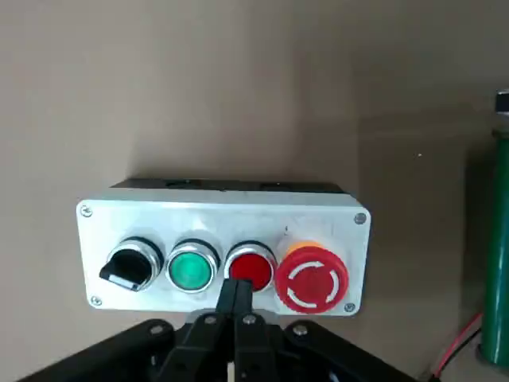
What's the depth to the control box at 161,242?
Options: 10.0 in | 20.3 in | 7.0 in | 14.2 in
7.0 in
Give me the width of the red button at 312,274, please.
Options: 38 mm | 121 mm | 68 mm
38 mm
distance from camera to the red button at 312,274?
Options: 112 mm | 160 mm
160 mm
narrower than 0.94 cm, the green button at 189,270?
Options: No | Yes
No
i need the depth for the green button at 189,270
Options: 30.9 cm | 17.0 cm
17.0 cm
